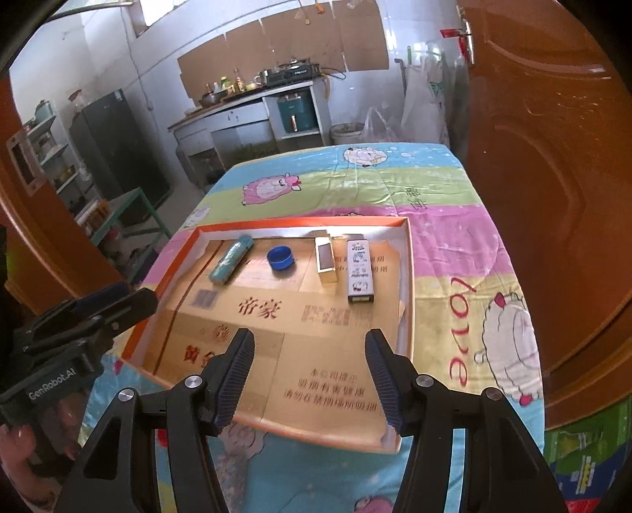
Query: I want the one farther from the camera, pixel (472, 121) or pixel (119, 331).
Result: pixel (472, 121)
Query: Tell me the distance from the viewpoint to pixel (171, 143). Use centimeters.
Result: 207.2cm
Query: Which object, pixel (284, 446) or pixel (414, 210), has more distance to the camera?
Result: pixel (414, 210)
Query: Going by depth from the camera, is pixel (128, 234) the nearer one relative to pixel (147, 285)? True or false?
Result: false
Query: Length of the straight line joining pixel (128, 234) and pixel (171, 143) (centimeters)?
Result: 110.3cm
